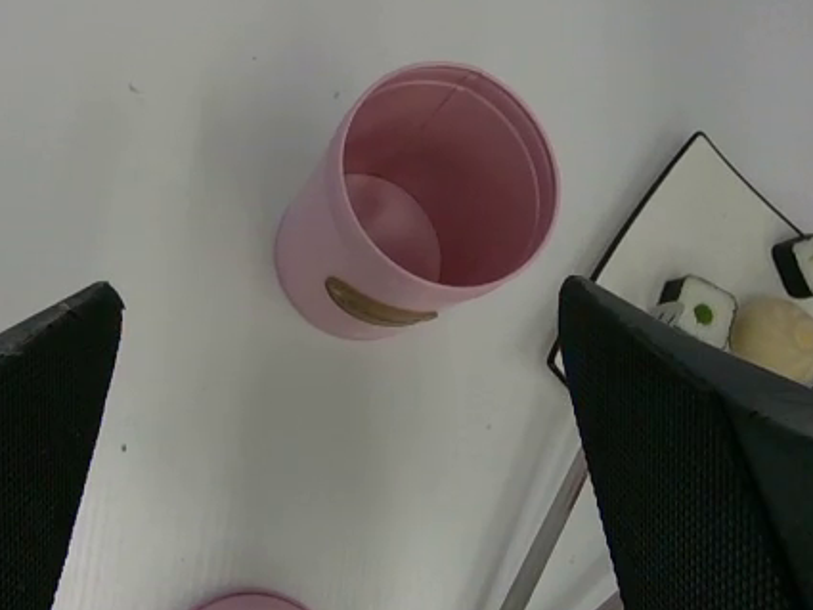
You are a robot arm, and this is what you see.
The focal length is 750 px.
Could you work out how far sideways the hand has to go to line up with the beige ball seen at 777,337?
0.283 m right
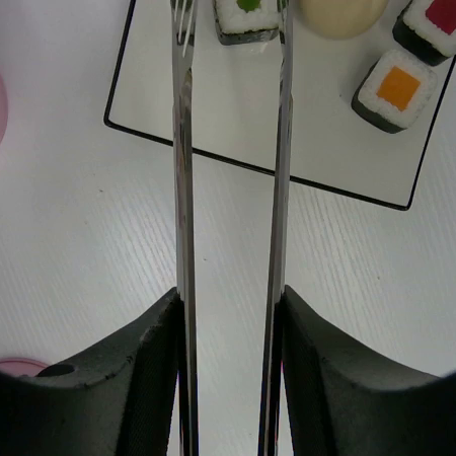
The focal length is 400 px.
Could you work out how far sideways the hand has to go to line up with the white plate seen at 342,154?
0.079 m right
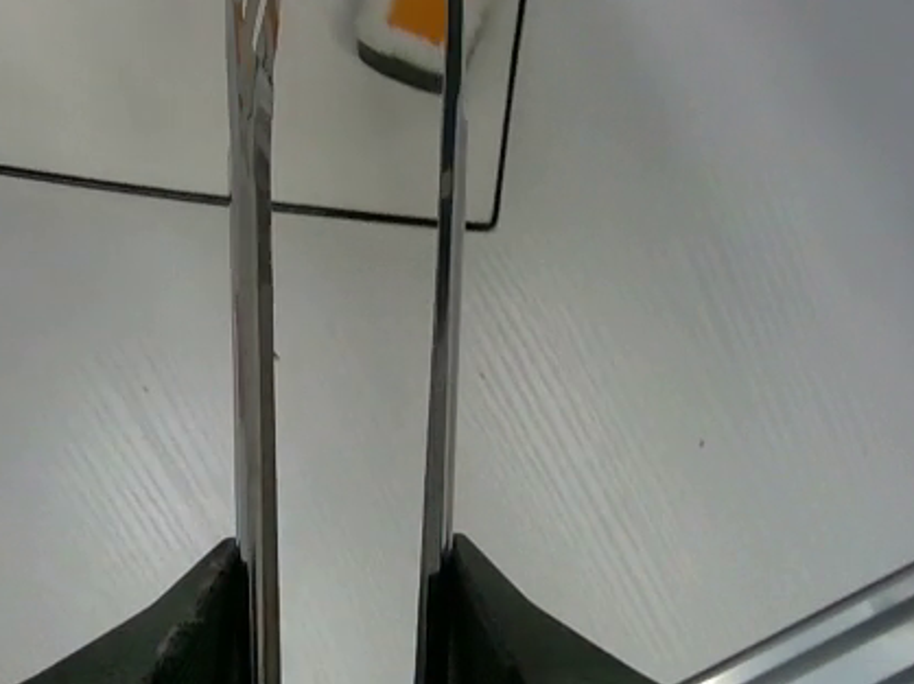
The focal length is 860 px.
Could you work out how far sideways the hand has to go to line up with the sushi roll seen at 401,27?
0.021 m right
